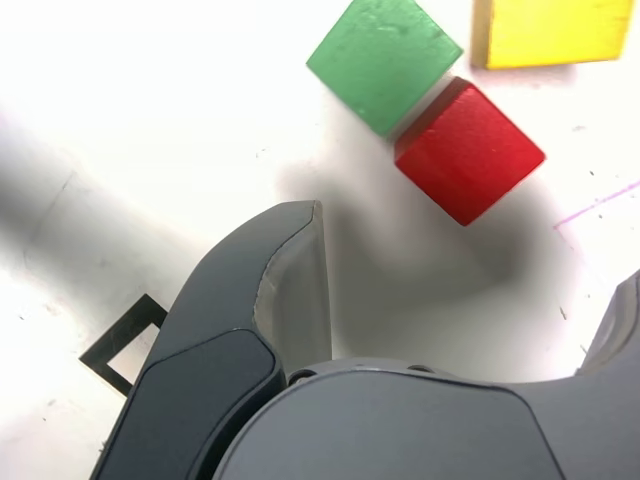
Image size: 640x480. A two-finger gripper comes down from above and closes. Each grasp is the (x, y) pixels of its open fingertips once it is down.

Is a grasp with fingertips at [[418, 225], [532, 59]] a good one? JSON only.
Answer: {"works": false, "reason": "blocked"}

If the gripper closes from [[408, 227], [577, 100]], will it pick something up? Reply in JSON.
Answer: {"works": true}

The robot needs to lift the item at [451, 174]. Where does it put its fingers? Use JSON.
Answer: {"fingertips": [[372, 178], [557, 102]]}

